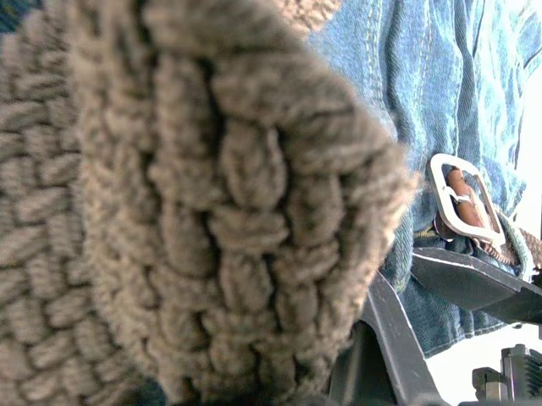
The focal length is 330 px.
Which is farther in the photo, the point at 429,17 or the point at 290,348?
the point at 429,17

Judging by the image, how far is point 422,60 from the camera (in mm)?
162

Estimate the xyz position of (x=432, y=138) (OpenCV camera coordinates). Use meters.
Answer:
(0.081, -0.033, 0.168)

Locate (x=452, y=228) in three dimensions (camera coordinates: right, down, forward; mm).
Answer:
(80, 11, 147)

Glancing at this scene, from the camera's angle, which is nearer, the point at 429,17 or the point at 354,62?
the point at 354,62

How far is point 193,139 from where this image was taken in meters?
0.044

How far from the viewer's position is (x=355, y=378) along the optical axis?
0.210 ft

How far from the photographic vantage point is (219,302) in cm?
5.1

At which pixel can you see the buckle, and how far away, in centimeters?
[461, 204], 15.5 centimeters

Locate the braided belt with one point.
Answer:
(169, 211)

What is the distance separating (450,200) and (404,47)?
7.3 centimetres

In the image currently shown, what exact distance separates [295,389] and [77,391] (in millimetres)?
40

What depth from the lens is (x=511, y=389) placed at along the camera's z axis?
5.30 inches

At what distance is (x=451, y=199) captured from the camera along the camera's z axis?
0.153m

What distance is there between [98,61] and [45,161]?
0.091ft

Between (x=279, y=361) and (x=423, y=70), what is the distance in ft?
0.521

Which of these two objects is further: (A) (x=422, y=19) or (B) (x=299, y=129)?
(A) (x=422, y=19)

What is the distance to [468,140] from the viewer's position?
20.2 centimetres

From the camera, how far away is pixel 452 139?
185mm
